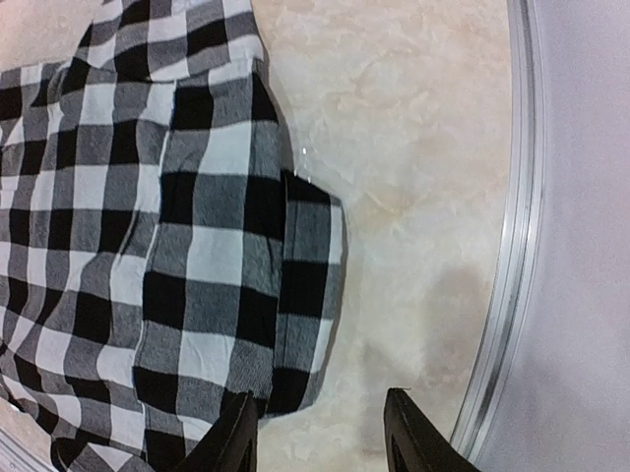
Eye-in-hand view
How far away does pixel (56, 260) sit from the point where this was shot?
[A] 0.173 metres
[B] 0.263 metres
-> [B] 0.263 metres
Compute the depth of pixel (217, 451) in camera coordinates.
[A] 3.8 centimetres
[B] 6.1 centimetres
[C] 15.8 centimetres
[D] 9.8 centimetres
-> [B] 6.1 centimetres
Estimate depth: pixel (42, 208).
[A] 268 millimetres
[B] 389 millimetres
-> [A] 268 millimetres
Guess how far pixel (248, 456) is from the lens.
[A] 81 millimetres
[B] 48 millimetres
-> [A] 81 millimetres
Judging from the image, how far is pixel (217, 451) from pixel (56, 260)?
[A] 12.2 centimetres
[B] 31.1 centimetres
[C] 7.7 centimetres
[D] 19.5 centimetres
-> [B] 31.1 centimetres
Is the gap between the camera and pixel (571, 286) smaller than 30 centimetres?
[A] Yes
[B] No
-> [A] Yes
